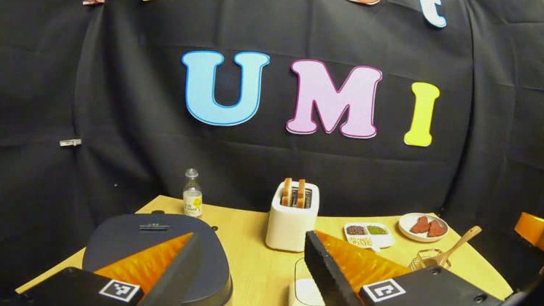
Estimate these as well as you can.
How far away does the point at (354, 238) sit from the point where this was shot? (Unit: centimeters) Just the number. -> 66.5
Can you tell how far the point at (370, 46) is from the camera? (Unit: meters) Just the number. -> 0.761
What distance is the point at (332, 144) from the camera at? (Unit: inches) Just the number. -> 33.5
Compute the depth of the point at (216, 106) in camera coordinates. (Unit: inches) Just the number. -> 32.2
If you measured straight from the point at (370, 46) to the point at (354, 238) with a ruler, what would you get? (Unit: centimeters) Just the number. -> 78.7
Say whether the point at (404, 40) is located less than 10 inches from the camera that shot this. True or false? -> false
